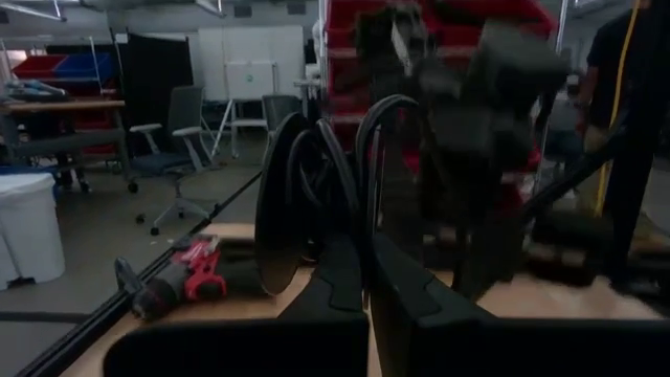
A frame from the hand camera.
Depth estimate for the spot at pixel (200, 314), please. 0.47 m from the camera.
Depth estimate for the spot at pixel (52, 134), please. 3.29 m from the camera.
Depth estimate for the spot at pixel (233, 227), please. 0.76 m from the camera.
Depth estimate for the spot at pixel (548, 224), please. 0.22 m from the camera.
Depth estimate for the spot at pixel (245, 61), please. 5.05 m from the camera.
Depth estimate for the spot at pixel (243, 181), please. 4.17 m from the camera.
